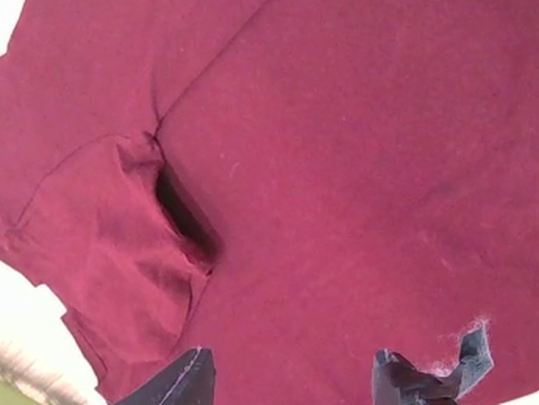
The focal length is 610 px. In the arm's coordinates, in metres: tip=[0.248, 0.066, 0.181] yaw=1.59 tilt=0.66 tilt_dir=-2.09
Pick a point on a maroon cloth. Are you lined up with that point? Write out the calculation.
Maroon cloth: at (422, 124)
Where the gripper would land if lowered straight down: (508, 158)
Error right in the picture ≈ -0.041 m
Error up in the picture ≈ 0.008 m
Picture right, in the arm's axes = (cos(yaw), sin(yaw)) = (cos(1.59), sin(1.59)) = (-0.019, 1.000)
Picture up, in the arm's axes = (-sin(yaw), cos(yaw)) = (-1.000, -0.019)
Move = error right × picture right + error up × picture up = -0.041 × (-0.019, 1.000) + 0.008 × (-1.000, -0.019) = (-0.007, -0.041) m
Goal = tip + move = (0.248, 0.066) + (-0.007, -0.041) = (0.241, 0.025) m
Length of the move = √((-0.007)² + (-0.041)²) = 0.042 m
Lined up (within 0.02 m)? 0.042 ≥ 0.02, so no
